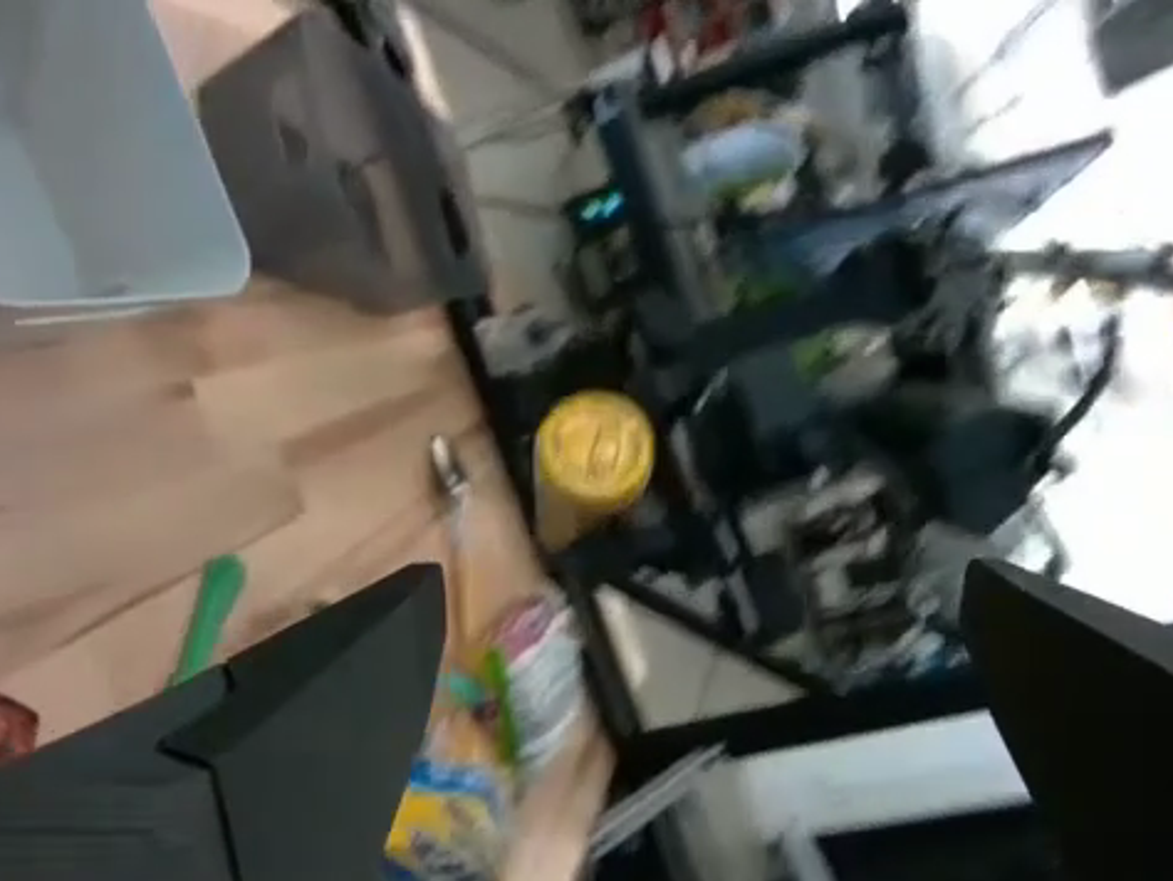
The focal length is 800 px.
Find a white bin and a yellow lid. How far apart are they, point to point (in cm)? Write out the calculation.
White bin: pixel (30, 199), depth ≈ 33.4 cm
Yellow lid: pixel (592, 441), depth ≈ 33.8 cm
Gap across the image ≈ 25.8 cm
Depth gap = 33.8 - 33.4 = 0.4 cm
Straight-line distance = sqrt(gap across the image^2 + depth gap^2) = sqrt(25.8^2 + 0.4^2) = 25.8 cm
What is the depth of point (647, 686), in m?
0.87
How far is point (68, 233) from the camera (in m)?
0.34
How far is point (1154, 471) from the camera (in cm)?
366.4
